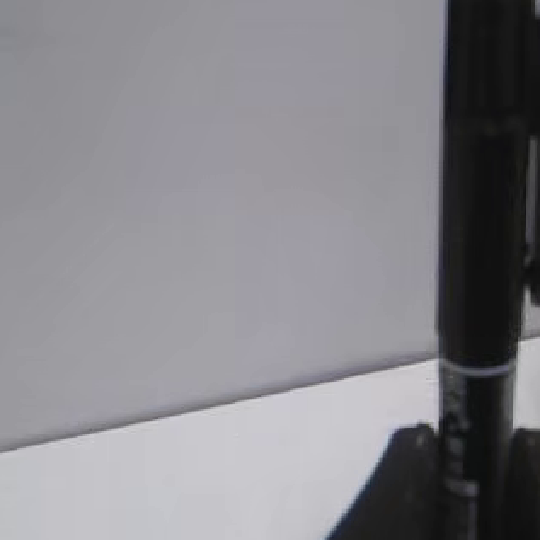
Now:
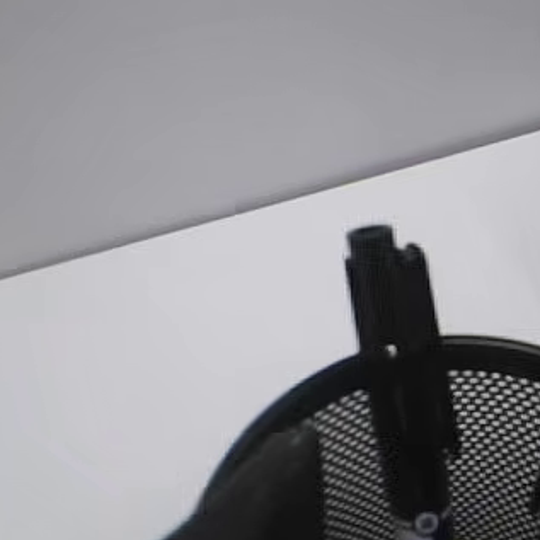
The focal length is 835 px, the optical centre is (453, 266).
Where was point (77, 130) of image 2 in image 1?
[55, 338]
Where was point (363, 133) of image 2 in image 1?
[316, 348]
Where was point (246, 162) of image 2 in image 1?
[204, 370]
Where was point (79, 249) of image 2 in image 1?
[34, 441]
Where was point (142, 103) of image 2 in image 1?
[119, 317]
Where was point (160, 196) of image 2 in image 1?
[120, 397]
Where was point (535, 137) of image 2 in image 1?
hidden
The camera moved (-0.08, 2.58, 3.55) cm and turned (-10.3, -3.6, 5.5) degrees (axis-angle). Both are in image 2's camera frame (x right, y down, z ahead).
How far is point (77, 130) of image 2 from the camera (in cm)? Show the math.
Same point in image 1: (55, 338)
Lens distortion: small
Corrected for the turn = (55, 338) rotated by (10.3, 3.6, -5.5) degrees = (120, 222)
Disparity in y = 222 − 130 = 92 px
Pixels from centre = 222 − 266 = -44 px
Depth = (focal length × move down − pixels from centre × move ahead) ÷ disparity = (835 × 2.58 − (-44) × 3.55) ÷ 92 = (2154.3 − (-156.2)) ÷ 92 = 2310.5 ÷ 92 = 25.1 cm
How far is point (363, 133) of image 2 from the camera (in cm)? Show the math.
Same point in image 1: (316, 348)
Lens distortion: small
Corrected for the turn = (316, 348) rotated by (10.3, 3.6, -5.5) degrees = (371, 208)
Disparity in y = 208 − 133 = 75 px
Pixels from centre = 208 − 266 = -58 px
Depth = (focal length × move down − pixels from centre × move ahead) ÷ disparity = (835 × 2.58 − (-58) × 3.55) ÷ 75 = (2154.3 − (-205.9)) ÷ 75 = 2360.2 ÷ 75 = 31.5 cm
